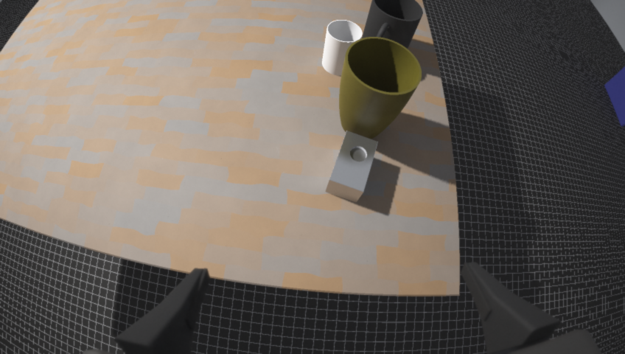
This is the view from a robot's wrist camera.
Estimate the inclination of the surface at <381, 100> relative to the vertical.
1°
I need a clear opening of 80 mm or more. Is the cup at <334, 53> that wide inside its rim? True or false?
false
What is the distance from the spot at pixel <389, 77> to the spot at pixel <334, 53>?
100 mm
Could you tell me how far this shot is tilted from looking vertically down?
22°
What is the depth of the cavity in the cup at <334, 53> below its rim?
75 mm
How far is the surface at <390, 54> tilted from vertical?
1°
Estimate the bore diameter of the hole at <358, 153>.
22 mm
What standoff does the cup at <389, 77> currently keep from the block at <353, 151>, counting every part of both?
10 mm
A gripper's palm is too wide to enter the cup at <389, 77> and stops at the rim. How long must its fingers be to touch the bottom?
130 mm
